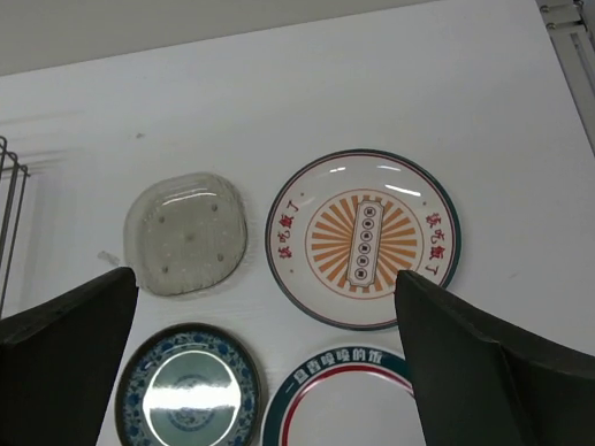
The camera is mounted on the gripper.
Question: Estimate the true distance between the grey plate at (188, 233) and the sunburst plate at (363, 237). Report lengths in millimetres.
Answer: Approximately 200 mm.

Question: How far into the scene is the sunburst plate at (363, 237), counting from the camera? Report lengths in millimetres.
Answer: Roughly 490 mm from the viewpoint.

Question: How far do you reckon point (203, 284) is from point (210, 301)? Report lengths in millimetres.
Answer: Just about 21 mm.

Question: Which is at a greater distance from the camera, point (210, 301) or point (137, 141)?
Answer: Looks like point (137, 141).

